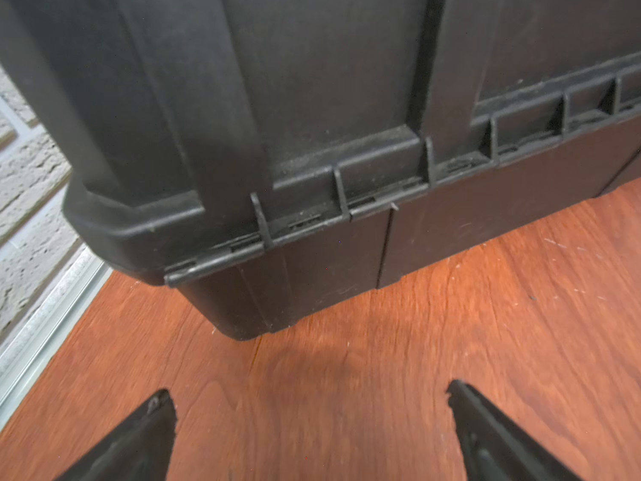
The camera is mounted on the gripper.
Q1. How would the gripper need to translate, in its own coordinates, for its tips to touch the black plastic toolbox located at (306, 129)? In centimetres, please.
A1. 0.3 cm to the left / 7.5 cm up / 2.6 cm forward

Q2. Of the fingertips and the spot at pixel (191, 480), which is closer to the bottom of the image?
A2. the spot at pixel (191, 480)

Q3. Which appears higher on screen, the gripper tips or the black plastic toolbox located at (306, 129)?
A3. the black plastic toolbox located at (306, 129)

